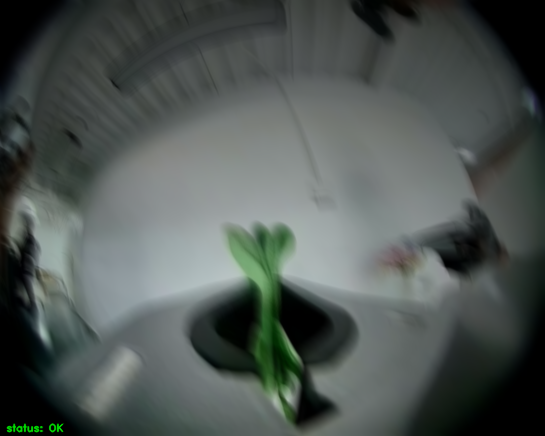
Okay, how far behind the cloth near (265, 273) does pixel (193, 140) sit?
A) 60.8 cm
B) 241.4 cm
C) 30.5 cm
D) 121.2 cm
A)
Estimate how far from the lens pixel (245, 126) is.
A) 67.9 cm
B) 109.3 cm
A)
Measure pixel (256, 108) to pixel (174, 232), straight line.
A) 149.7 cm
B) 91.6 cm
B)
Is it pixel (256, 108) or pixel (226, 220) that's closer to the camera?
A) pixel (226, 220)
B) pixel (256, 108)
A)
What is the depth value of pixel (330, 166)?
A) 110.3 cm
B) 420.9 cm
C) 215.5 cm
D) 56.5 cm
D)
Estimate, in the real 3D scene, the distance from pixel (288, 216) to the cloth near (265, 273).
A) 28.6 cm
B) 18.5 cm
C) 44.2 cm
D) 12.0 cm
C)
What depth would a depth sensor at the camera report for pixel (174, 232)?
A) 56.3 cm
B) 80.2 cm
A)
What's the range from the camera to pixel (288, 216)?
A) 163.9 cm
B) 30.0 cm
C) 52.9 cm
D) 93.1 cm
C)
